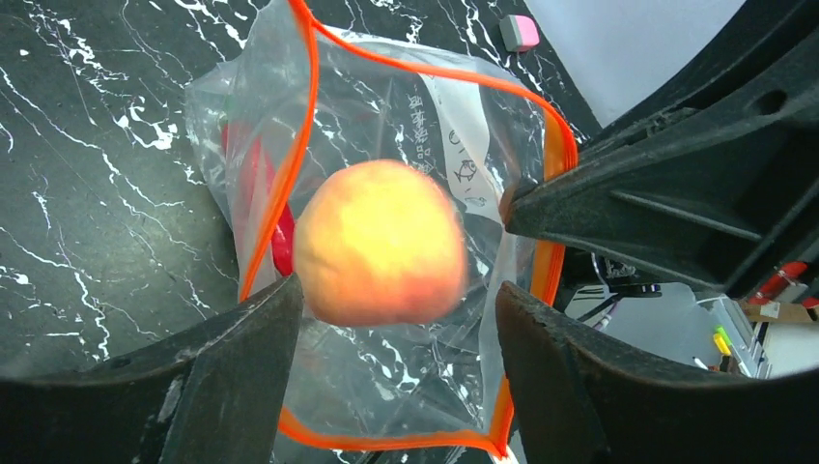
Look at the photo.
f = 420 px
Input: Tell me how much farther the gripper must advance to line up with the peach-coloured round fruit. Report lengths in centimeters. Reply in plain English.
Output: The approach-axis offset between the TCP and the peach-coloured round fruit is 0.8 cm.
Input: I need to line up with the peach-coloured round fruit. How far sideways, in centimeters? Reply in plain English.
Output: With respect to the gripper tips, the lateral displacement of the peach-coloured round fruit is 0.6 cm to the left.
